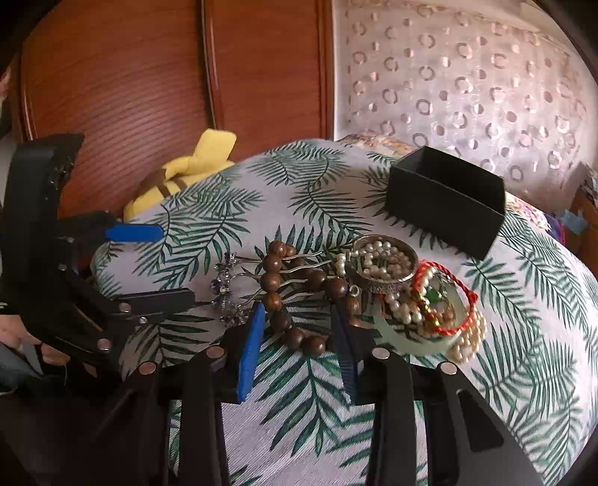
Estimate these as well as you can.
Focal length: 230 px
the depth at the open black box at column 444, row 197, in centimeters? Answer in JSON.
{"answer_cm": 17.7}
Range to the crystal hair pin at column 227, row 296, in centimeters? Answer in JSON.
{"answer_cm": 15.8}
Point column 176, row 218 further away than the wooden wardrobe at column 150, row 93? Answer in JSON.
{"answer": false}
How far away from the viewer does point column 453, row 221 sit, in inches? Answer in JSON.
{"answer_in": 7.1}
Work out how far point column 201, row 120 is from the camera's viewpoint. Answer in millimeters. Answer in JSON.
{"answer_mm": 728}
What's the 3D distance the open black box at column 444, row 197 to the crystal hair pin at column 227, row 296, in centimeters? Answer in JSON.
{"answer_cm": 20.4}
